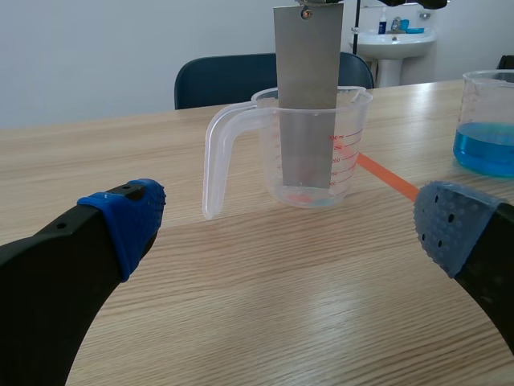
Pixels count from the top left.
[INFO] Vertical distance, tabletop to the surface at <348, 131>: 70 mm
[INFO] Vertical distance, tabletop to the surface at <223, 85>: 31 mm
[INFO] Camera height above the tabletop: 141 mm
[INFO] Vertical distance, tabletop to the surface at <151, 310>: 0 mm
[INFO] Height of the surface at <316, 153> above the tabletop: 56 mm
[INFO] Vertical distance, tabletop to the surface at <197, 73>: 56 mm
